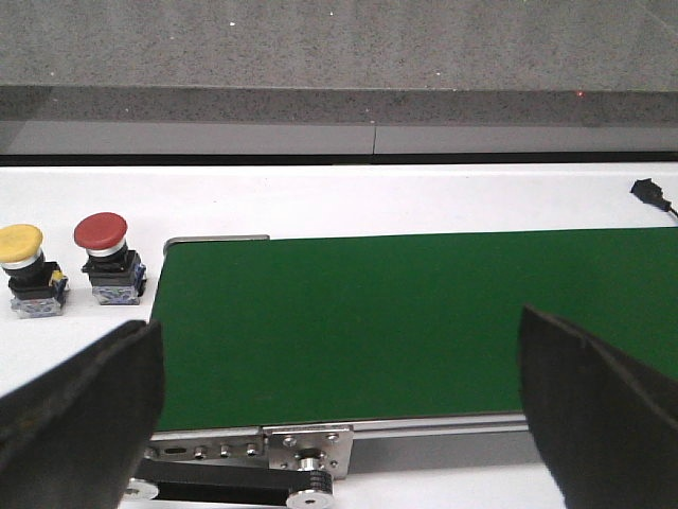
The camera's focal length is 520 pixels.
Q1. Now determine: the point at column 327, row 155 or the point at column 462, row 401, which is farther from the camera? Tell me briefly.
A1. Probably the point at column 327, row 155.

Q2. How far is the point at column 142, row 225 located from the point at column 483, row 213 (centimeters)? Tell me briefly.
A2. Best guess: 34.3 centimeters.

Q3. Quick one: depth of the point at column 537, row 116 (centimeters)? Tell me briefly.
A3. It's roughly 55.5 centimeters from the lens.

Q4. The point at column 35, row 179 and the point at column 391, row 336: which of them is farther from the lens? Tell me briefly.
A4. The point at column 35, row 179 is further.

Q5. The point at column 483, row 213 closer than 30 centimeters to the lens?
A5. no

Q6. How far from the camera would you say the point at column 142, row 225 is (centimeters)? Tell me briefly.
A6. Looks like 51.1 centimeters.

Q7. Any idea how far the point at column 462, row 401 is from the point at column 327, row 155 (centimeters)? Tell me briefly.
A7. My estimate is 35.2 centimeters.

